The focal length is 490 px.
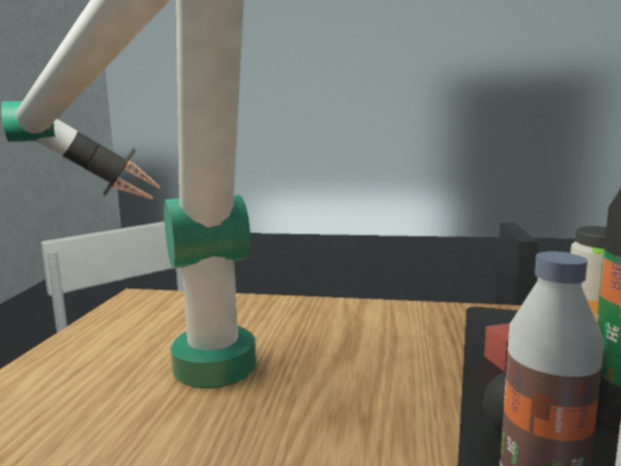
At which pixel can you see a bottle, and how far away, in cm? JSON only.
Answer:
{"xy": [552, 379], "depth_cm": 31.9}

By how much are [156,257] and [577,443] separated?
139.2cm

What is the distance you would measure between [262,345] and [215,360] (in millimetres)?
111

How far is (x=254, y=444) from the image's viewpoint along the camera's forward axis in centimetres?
41.6

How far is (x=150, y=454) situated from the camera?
0.405 meters

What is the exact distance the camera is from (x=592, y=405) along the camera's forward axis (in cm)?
32.5

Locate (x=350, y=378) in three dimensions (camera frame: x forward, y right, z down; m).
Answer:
(0.521, 0.042, 0.153)

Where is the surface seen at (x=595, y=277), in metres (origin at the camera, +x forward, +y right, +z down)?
(0.554, 0.317, 0.050)

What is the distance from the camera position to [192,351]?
50.8 centimetres

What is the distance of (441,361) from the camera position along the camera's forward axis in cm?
55.3

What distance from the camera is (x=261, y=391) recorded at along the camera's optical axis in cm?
49.8

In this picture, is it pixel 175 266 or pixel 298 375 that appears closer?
pixel 175 266

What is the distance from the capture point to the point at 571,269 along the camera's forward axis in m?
0.314

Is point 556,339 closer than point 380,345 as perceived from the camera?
Yes

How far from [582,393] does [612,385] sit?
141 mm

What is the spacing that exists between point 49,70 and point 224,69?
1.186 ft

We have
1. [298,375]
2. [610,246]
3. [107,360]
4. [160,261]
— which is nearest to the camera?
[610,246]

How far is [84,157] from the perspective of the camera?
2.891 feet
